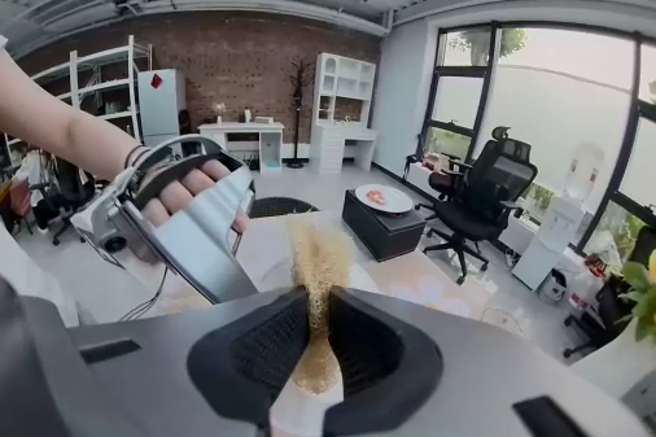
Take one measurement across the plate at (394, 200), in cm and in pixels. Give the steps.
Physical span ≈ 15.9 cm
Edge pixels: (355, 191), (413, 205)
Span in the image = √((413 − 355)² + (205 − 191)²) = 60 px
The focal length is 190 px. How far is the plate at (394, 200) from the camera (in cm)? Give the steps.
Depth = focal length × physical span / span in the image = 190 × 15.9 / 60 = 50.4 cm
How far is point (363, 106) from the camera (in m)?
3.566
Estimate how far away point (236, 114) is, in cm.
285.8
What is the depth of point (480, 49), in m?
1.788
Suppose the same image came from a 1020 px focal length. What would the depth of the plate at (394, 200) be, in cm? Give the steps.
Depth = focal length × physical span / span in the image = 1020 × 15.9 / 60 = 270.3 cm
